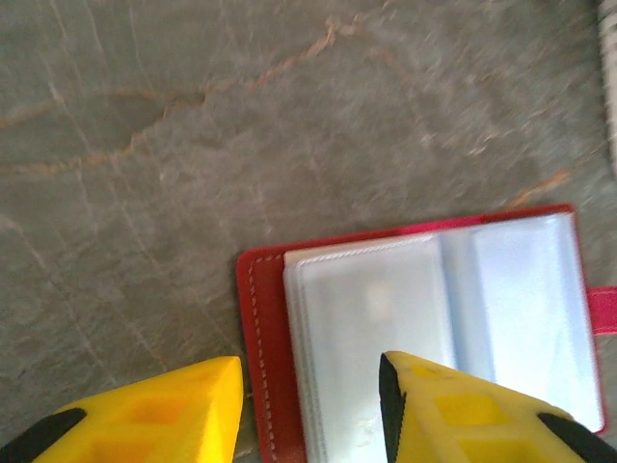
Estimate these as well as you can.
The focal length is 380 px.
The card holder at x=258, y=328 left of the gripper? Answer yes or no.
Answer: Yes.
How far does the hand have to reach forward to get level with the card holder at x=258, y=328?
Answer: 1.6 cm.
